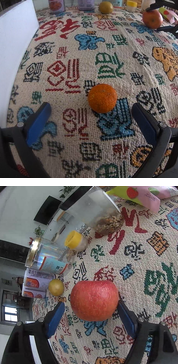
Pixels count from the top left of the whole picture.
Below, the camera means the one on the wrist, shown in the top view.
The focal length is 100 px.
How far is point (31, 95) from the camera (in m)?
0.12
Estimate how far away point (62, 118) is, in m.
0.11
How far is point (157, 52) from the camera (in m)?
0.18
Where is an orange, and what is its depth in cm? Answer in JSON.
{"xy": [102, 98], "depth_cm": 9.8}
